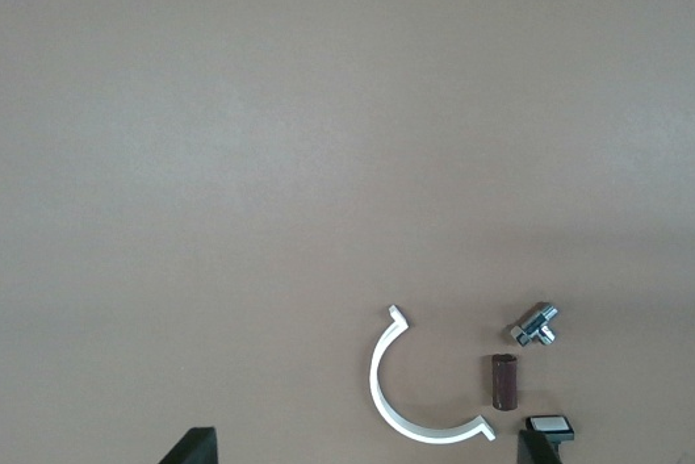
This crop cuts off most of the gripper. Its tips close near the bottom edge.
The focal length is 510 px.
- What's the fingertip-to-target distance if the target is the brown cylinder at (505,364)? Report lengths in centimeters.
- 44.8 cm in a straight line.
